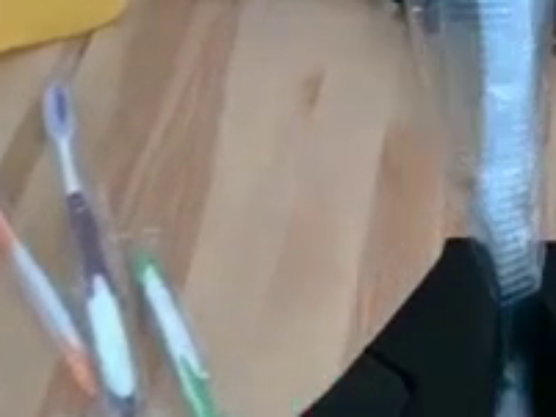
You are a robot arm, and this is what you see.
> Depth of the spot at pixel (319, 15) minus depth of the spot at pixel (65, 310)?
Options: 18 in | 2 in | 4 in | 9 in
4 in
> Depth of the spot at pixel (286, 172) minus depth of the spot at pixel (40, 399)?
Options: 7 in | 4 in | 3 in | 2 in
3 in
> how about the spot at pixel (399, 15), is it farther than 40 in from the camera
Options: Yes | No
No
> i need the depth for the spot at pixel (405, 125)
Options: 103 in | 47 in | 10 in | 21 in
21 in
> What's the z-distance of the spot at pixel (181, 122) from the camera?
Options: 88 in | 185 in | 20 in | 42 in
20 in
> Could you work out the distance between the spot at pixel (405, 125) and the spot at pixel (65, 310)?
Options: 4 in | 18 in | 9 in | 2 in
9 in
